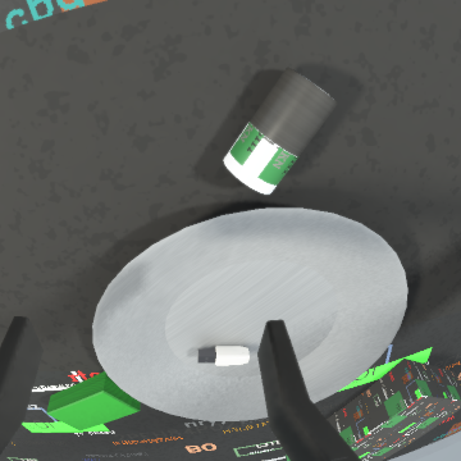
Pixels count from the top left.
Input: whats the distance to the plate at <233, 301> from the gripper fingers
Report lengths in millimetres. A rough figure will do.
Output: 110 millimetres
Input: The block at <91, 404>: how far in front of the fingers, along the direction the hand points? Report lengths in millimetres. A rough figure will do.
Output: 57 millimetres
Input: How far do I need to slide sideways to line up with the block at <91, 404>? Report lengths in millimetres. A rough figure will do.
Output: Left by 58 millimetres
